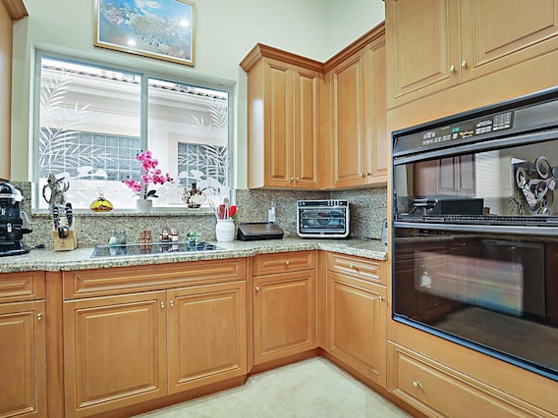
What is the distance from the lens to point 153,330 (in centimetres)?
181

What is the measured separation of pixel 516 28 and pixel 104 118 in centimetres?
265

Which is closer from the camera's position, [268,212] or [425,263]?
[425,263]

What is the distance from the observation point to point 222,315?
2.04 metres

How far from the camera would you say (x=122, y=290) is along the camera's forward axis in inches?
68.3

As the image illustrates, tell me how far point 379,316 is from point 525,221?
101cm

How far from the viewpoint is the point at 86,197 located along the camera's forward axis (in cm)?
237

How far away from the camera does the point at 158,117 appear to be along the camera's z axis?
2.66 metres

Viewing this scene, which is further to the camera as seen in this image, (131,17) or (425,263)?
(131,17)

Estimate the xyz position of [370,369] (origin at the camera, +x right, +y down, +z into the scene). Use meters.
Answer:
(0.60, 1.05, 2.08)

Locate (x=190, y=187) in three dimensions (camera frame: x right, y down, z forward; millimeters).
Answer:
(-787, -186, 2737)

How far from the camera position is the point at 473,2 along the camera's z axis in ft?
5.02

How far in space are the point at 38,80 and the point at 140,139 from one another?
78 centimetres

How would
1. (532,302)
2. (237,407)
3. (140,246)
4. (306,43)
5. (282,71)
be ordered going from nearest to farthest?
(532,302), (237,407), (140,246), (282,71), (306,43)

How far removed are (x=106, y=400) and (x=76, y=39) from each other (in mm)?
2437

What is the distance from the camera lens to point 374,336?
6.77ft

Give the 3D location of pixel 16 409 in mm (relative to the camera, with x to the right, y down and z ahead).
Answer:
(-1330, 1017, 1528)

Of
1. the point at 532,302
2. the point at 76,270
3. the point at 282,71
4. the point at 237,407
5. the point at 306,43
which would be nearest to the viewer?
the point at 532,302

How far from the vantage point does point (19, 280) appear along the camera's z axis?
5.02 ft

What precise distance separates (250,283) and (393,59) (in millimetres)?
1702

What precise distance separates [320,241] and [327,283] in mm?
331

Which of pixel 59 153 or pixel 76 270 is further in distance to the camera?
pixel 59 153

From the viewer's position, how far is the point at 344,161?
2.70 metres
